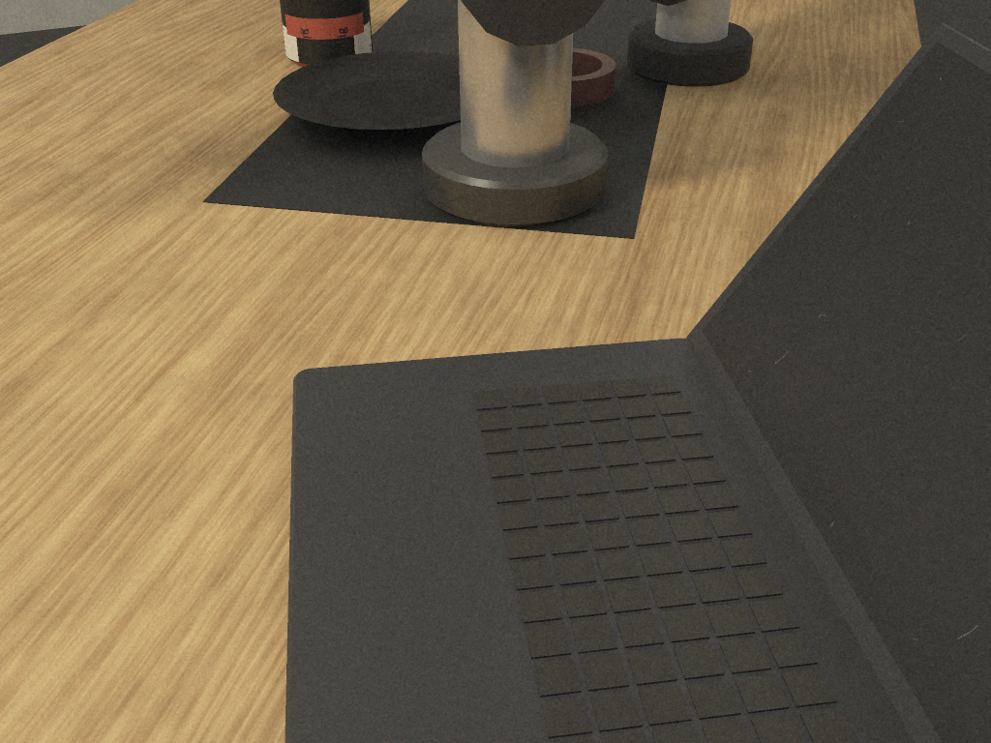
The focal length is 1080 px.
what is distance between the plate at 375,91 and the laptop at 684,490

24.6 inches

Which has more distance from the camera: the plate at 375,91 or the surface at 958,563?

The plate at 375,91

i need the depth for the laptop at 684,490

20.1 inches

Find the distance between the surface at 958,563 and the surface at 99,241.

23.7 inches

the surface at 937,246 vs the surface at 848,742, which is further away

The surface at 937,246

Judge whether the surface at 850,650 lies more than 30 inches away from the camera. True or false?

False

how far away is the surface at 99,241 from the camera in this shot

30.0 inches

